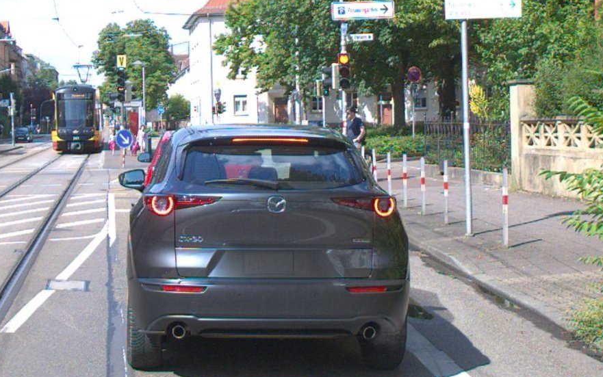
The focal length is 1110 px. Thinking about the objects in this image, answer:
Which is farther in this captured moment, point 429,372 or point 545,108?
point 545,108

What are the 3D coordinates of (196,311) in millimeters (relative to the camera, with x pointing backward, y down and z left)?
(-6475, 686, 617)

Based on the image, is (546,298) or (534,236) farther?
(534,236)

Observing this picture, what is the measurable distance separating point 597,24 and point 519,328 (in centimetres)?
1604

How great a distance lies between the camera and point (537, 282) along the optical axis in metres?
11.3

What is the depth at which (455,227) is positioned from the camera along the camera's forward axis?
1579cm

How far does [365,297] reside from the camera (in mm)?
6561

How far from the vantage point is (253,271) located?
21.9 ft

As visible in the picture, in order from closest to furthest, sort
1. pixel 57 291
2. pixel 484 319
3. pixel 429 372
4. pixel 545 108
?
pixel 429 372
pixel 484 319
pixel 57 291
pixel 545 108

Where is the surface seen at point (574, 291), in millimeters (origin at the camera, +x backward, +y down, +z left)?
(-10682, 916, -2547)

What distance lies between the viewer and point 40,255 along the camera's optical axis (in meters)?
12.9

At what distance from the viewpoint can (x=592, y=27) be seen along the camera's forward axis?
2251cm

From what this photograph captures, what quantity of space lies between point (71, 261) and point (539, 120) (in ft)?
37.0

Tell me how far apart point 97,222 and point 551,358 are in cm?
1085

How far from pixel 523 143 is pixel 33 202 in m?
9.66

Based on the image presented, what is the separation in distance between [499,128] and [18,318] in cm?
1621

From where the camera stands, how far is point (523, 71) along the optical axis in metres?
22.6

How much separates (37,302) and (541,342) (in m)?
4.20

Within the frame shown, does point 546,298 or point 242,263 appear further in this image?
point 546,298

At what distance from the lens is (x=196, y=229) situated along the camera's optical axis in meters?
6.48

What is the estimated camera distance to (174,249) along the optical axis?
6.49m

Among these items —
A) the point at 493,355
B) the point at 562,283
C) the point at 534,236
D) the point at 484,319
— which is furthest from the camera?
the point at 534,236

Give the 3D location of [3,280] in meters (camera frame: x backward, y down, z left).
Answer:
(-10.93, 0.88, 2.98)
